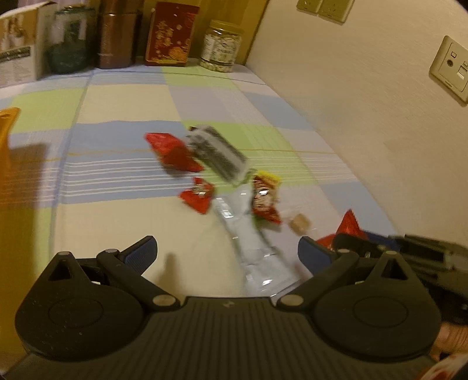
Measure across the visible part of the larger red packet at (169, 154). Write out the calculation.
Actual size ≈ 3.1 cm
Edges: (160, 161), (184, 143)
Size in pixels = √((184 - 160)² + (161 - 143)²) = 30 px
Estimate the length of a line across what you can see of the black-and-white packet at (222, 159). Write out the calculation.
Actual size ≈ 8.8 cm
Edges: (190, 130), (246, 180)
Size in pixels = √((246 - 190)² + (180 - 130)²) = 75 px
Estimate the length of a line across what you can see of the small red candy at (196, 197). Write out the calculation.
Actual size ≈ 3.1 cm
Edges: (190, 207), (207, 182)
Size in pixels = √((207 - 190)² + (207 - 182)²) = 30 px
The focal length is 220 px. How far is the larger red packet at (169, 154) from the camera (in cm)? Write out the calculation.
Depth = focal length × actual size / size in pixels = 220 × 3.1 / 30 = 22.7 cm
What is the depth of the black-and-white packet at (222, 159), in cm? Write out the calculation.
Depth = focal length × actual size / size in pixels = 220 × 8.8 / 75 = 25.8 cm
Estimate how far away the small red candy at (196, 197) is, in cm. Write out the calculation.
Depth = focal length × actual size / size in pixels = 220 × 3.1 / 30 = 22.7 cm
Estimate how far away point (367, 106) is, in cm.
32.6
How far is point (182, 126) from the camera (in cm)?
31.5
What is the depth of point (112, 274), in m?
0.07
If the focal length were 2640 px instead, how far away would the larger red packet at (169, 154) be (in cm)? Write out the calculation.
Depth = focal length × actual size / size in pixels = 2640 × 3.1 / 30 = 272.8 cm
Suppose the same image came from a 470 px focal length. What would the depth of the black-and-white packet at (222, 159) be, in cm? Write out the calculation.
Depth = focal length × actual size / size in pixels = 470 × 8.8 / 75 = 55.1 cm
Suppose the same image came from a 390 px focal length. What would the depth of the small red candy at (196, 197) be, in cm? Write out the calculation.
Depth = focal length × actual size / size in pixels = 390 × 3.1 / 30 = 40.3 cm
